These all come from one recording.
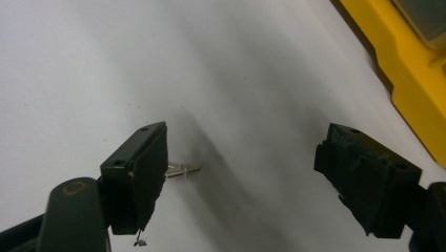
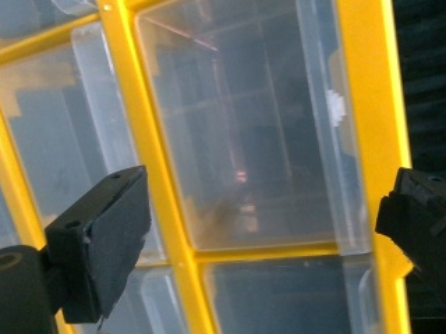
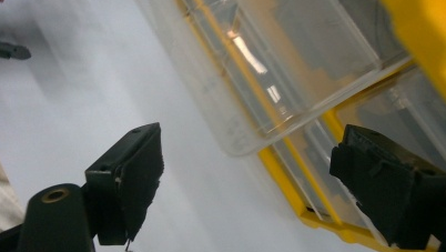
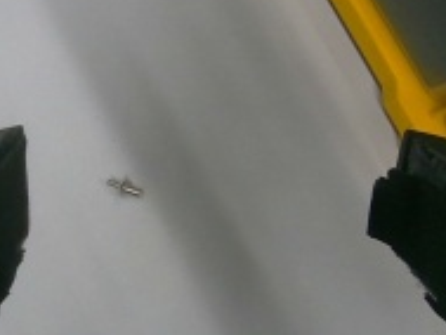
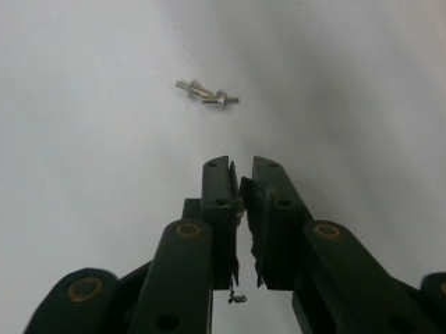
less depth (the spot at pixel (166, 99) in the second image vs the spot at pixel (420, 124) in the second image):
the spot at pixel (166, 99) in the second image
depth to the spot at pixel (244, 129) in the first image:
13.4 cm
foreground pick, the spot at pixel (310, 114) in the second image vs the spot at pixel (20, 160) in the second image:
the spot at pixel (310, 114) in the second image
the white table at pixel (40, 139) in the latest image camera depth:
14.9 cm
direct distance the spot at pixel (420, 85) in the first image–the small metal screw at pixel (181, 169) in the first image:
13.6 cm
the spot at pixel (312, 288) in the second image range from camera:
13.5 cm
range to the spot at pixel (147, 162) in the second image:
14.3 cm
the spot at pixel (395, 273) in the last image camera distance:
15.5 cm
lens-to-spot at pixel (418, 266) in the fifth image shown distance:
15.5 cm
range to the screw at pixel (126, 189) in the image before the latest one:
25.0 cm
